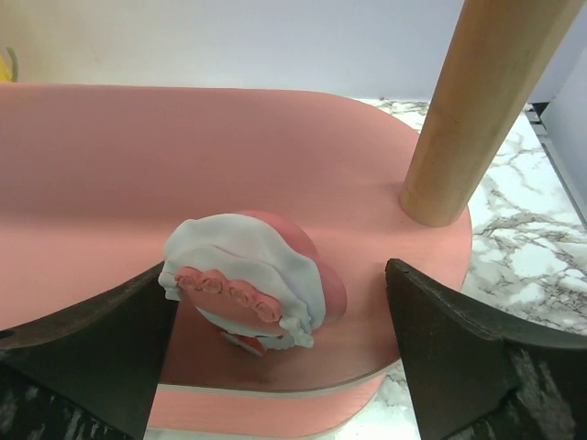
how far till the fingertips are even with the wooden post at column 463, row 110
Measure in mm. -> Measured along the approach axis, the fingertips are short of the wooden post at column 463, row 110 by 27 millimetres.
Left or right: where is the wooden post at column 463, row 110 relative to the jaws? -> To center on the wooden post at column 463, row 110, the arm must translate right.
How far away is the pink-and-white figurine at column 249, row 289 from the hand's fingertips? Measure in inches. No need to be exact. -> From the end effector fingertips to the pink-and-white figurine at column 249, row 289 it is 2 inches.
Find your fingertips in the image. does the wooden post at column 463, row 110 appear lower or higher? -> The wooden post at column 463, row 110 is higher in the image.
